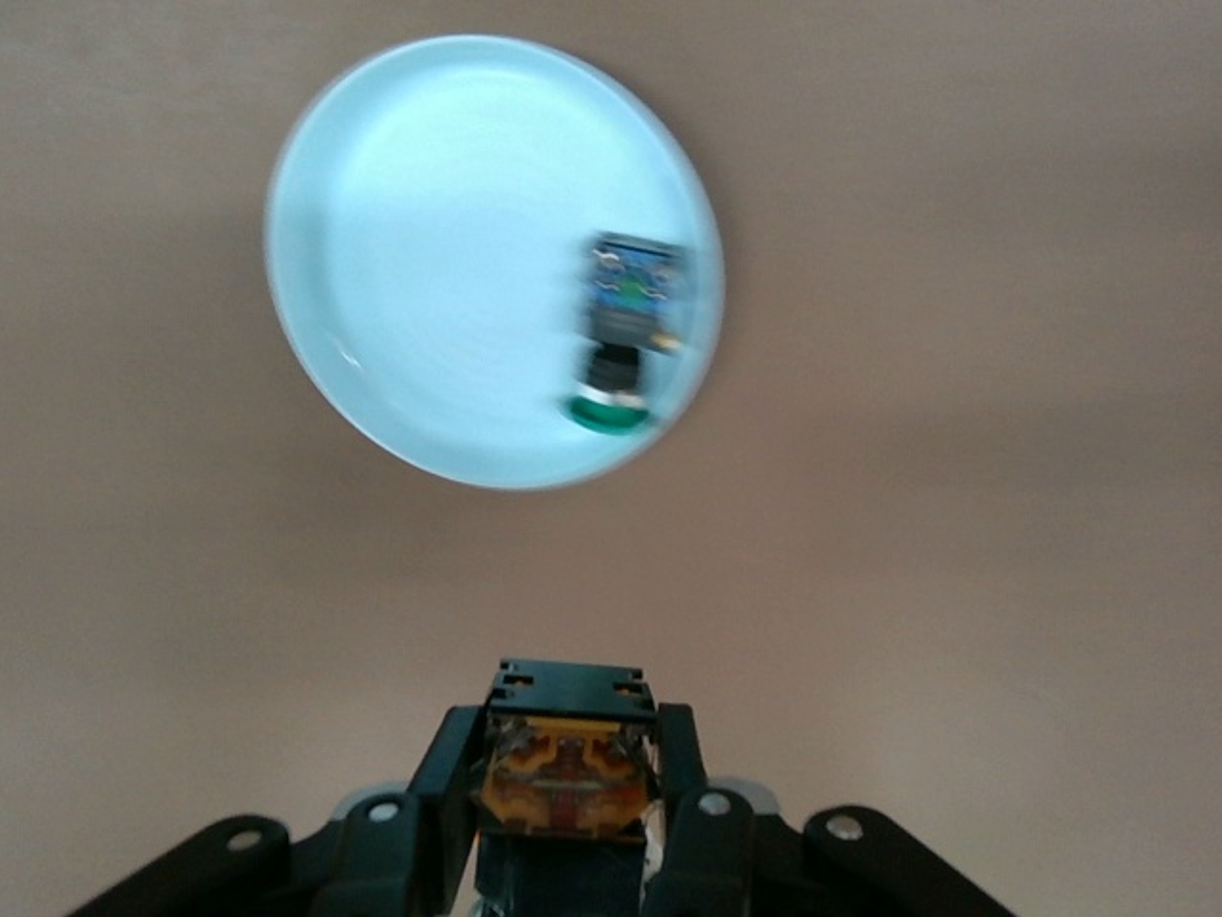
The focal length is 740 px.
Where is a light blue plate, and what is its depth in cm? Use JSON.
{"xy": [447, 186], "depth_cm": 30.1}
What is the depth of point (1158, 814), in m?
0.435
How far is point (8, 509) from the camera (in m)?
0.394
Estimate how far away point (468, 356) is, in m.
0.332
